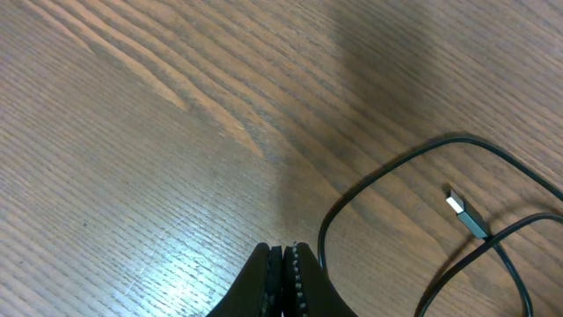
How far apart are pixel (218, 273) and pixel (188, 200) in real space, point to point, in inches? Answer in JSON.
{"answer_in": 2.0}
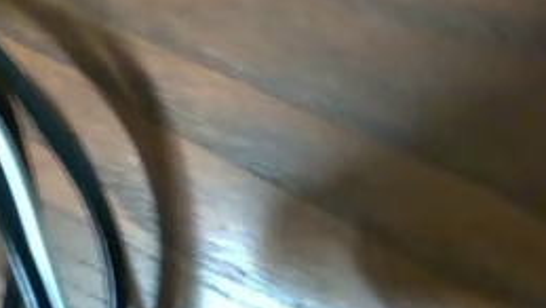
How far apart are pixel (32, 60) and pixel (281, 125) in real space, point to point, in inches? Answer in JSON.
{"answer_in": 2.2}
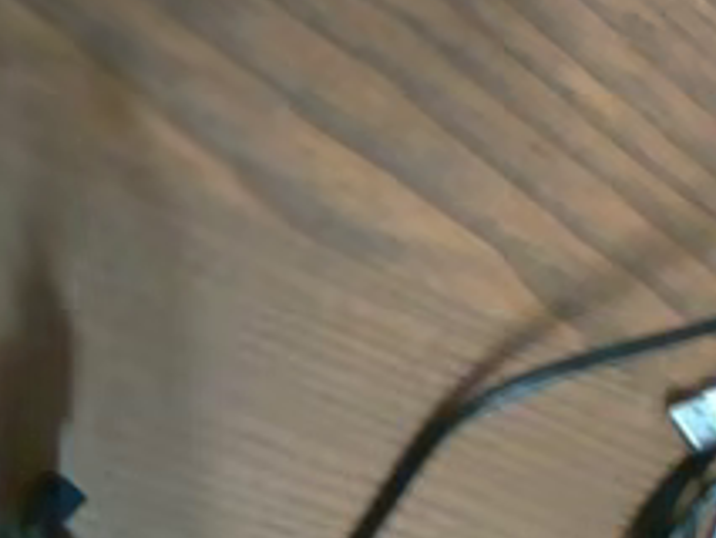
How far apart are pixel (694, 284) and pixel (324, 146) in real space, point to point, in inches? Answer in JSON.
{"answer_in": 4.3}
